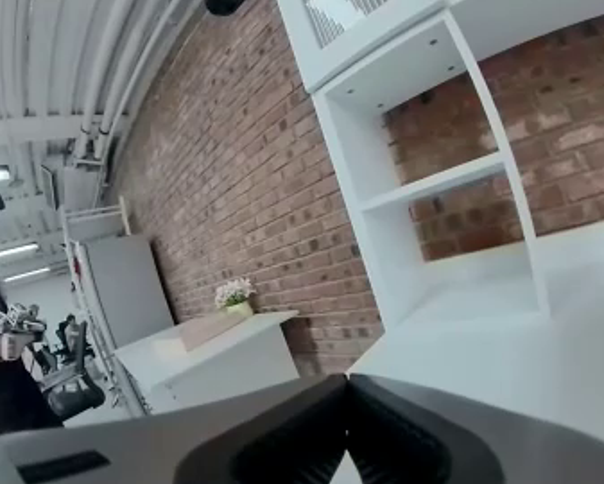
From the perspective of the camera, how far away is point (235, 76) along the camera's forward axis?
1.107m

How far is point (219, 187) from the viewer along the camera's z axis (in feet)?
4.359

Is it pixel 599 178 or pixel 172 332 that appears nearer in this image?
pixel 599 178

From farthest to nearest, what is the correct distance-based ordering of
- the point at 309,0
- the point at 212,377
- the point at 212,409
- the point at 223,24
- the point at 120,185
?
the point at 120,185 → the point at 223,24 → the point at 212,377 → the point at 309,0 → the point at 212,409

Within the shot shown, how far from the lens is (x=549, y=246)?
0.413 meters

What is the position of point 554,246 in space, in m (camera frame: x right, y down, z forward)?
(0.510, 0.009, 0.404)

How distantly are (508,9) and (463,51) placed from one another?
15.4cm

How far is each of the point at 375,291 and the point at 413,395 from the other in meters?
0.418

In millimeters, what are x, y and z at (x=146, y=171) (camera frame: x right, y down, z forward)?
(-1267, -560, 2062)

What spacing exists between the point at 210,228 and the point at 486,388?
143.7 centimetres

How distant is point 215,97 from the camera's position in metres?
1.232

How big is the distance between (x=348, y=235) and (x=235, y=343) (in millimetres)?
514

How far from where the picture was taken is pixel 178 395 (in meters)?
0.708

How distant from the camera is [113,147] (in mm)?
2699

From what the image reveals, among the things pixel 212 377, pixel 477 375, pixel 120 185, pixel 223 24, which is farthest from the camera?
pixel 120 185

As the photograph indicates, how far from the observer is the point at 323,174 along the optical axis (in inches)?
34.92

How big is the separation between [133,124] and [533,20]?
2.779 metres

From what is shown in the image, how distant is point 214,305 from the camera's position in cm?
163.2

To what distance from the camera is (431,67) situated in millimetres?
433

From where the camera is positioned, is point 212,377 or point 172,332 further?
point 172,332

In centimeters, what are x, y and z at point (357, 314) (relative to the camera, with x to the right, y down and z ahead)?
(18.7, 25.2, 89.7)

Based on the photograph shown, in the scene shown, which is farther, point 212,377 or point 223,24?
point 223,24

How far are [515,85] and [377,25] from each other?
0.375 metres
